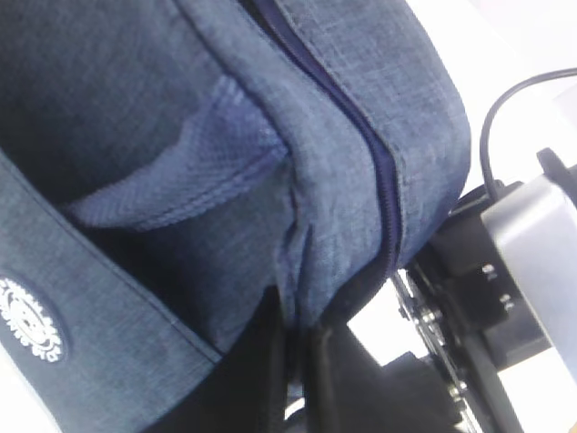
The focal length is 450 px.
Prompt: Where along the depth axis is the point at (249,408), counting from the camera?
Response: roughly 6.8 cm

Prompt: The point at (322,326) is how far from the camera?
Response: roughly 9.5 cm

Prompt: Report the point-to-point distance between the point at (249,408) and the point at (322,326).
Response: roughly 3.0 cm

Prompt: Which is closer to where the photo was taken from, the point at (262,342) or the point at (389,417)?
Response: the point at (389,417)

Prompt: Is the point at (196,400) further back in the scene than the point at (281,341)?
Response: nope

Prompt: Estimate depth: the point at (320,397).
Response: roughly 7.4 cm

